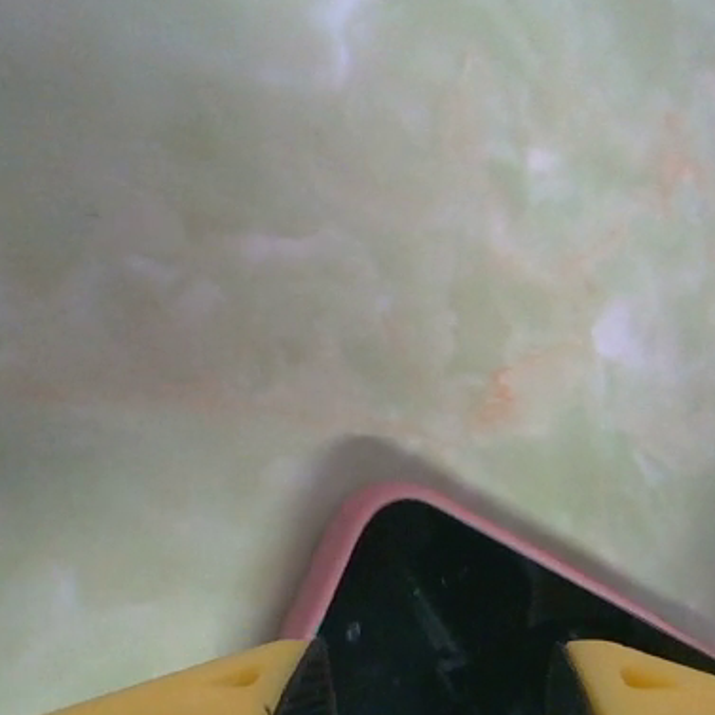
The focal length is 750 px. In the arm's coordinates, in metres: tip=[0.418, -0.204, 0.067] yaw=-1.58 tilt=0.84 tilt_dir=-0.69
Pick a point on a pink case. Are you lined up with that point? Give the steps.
Pink case: pixel (366, 524)
Spot straight below the gripper: (291, 584)
Error right in the image ≈ 0.011 m
Error up in the image ≈ 0.011 m
Image right, in the arm's axes = (cos(yaw), sin(yaw)) = (cos(-1.58), sin(-1.58)) = (-0.009, -1.000)
Image up, in the arm's axes = (-sin(yaw), cos(yaw)) = (1.000, -0.009)
Move = error right * image right + error up * image up = 0.011 * (-0.009, -1.000) + 0.011 * (1.000, -0.009) = (0.011, -0.011) m
Goal = tip + move = (0.418, -0.204) + (0.011, -0.011) = (0.429, -0.215) m
Distance to move = sqrt(0.011^2 + (-0.011)^2) = 0.016 m
Lined up (within 0.02 m)? 0.016 < 0.02, so yes
